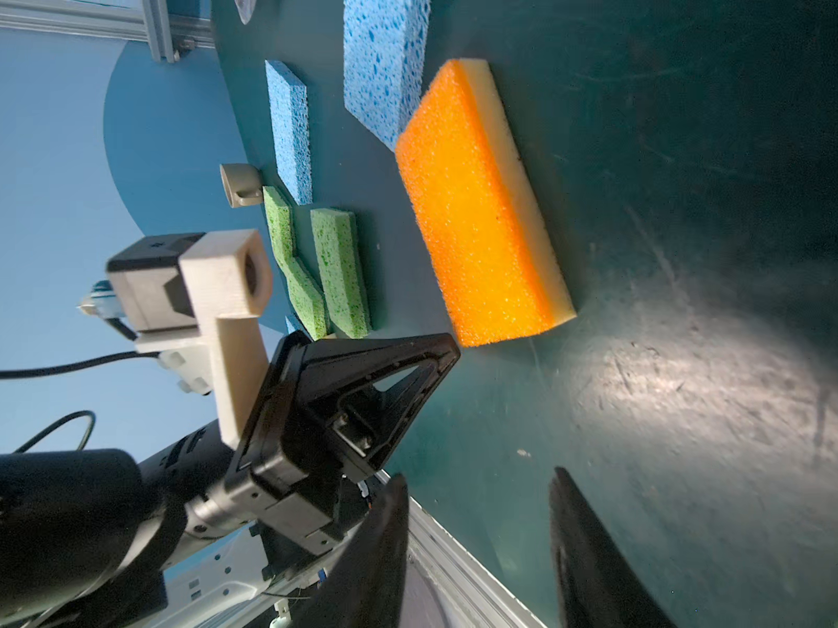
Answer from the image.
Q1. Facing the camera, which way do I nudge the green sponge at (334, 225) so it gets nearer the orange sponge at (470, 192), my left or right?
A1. left

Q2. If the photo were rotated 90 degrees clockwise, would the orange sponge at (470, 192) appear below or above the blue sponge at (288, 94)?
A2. below

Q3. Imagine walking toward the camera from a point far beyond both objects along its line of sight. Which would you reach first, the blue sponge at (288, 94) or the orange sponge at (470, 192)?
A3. the blue sponge

